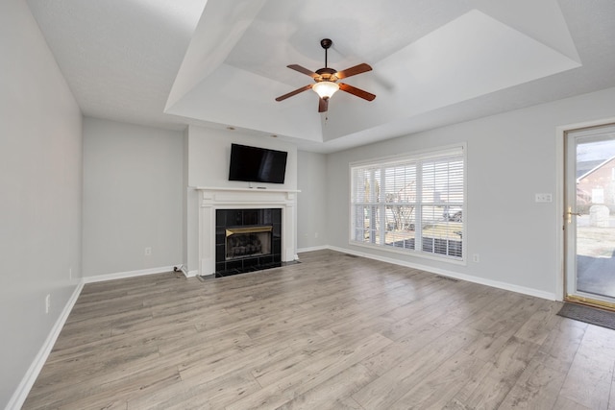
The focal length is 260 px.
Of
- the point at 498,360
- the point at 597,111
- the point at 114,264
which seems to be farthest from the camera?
the point at 114,264

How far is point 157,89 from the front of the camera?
289cm

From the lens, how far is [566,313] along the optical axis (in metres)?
2.77

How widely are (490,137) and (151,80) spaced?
4348 mm

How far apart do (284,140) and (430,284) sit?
11.5ft

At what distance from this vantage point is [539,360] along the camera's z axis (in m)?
1.97

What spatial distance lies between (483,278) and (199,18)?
452 centimetres

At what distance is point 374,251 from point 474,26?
3947 mm

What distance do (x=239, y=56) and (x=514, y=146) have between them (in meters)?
3.84

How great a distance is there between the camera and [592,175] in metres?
2.99

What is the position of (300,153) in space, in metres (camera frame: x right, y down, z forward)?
(-0.17, -1.23, 6.09)

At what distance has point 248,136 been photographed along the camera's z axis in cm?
463

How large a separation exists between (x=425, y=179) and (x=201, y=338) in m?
4.13

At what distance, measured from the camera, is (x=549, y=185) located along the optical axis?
3.18 metres

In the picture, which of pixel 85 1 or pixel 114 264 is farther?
pixel 114 264

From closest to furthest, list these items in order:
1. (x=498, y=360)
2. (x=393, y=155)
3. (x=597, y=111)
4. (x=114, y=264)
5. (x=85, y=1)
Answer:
(x=85, y=1) → (x=498, y=360) → (x=597, y=111) → (x=114, y=264) → (x=393, y=155)

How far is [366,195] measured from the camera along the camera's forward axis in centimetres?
570

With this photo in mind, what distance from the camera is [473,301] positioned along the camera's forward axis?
312 cm

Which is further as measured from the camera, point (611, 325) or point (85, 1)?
point (611, 325)

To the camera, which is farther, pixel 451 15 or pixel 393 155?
pixel 393 155

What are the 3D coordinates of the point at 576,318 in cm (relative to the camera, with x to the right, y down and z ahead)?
(278, 117, 266)

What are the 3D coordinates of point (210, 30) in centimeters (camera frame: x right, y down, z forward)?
(-80, -145, 212)

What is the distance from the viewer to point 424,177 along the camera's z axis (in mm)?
4566
